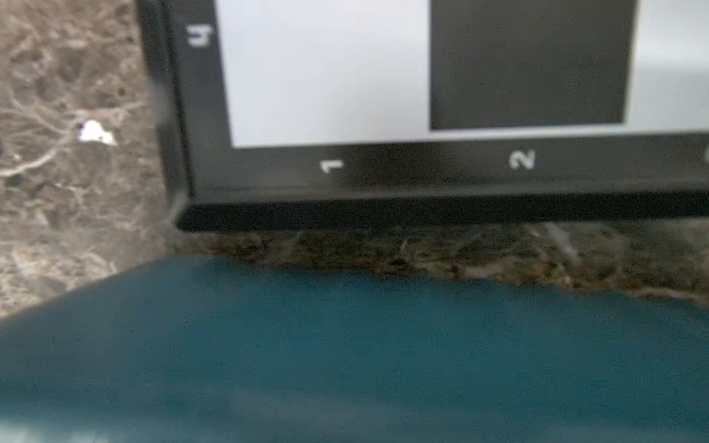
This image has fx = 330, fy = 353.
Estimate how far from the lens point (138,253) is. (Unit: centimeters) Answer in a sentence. I'd say 9.7 centimeters.
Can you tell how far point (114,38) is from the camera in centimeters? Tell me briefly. 8.5 centimeters or so.
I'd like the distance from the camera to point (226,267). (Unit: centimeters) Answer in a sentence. The depth is 9.1 centimeters.
